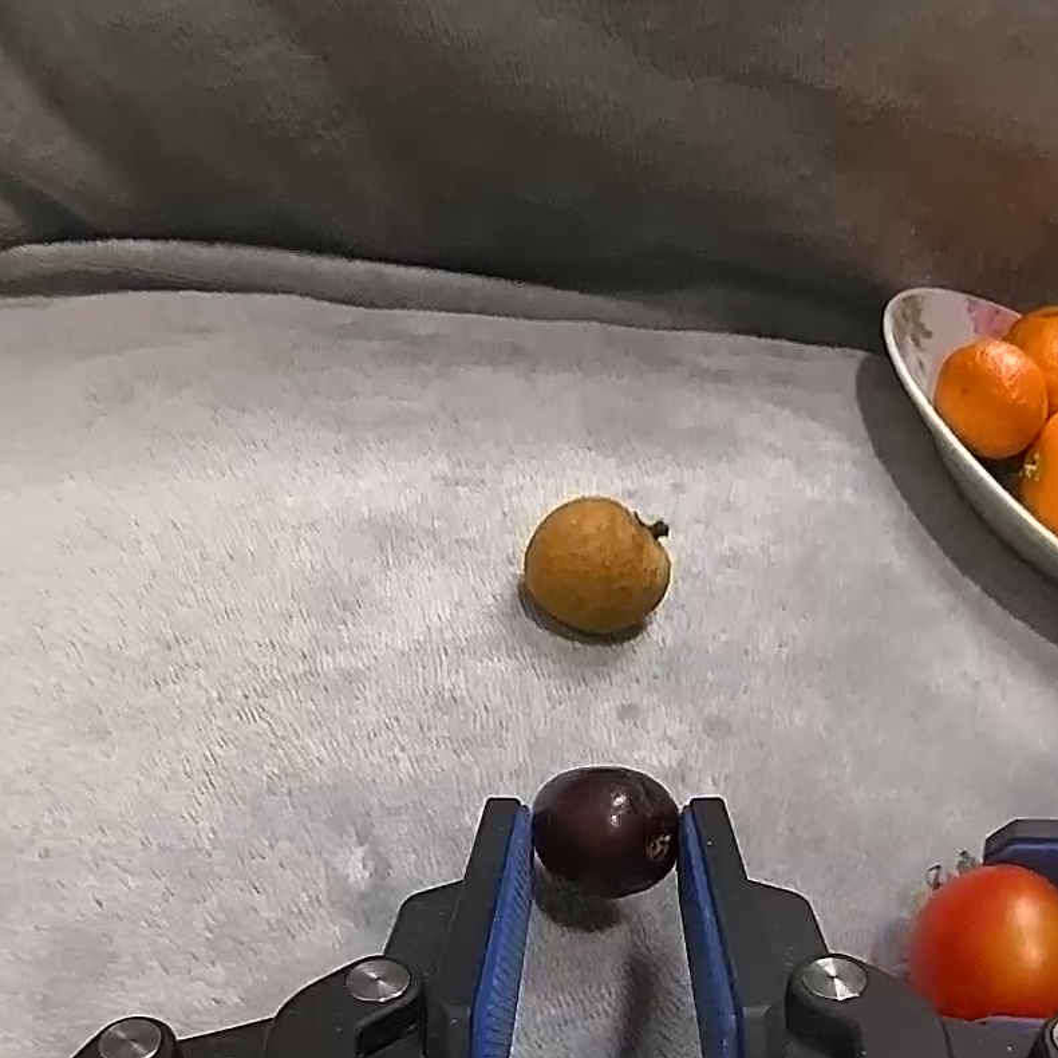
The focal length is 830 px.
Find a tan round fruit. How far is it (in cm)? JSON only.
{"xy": [595, 564], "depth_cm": 15.8}
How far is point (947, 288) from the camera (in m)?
0.29
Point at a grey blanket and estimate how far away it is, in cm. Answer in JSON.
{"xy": [36, 648], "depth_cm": 12.8}
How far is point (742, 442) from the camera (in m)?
0.23
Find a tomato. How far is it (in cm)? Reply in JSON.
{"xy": [997, 939], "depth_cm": 11.2}
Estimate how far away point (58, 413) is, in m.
0.16
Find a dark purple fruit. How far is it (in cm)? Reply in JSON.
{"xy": [603, 824], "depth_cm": 11.5}
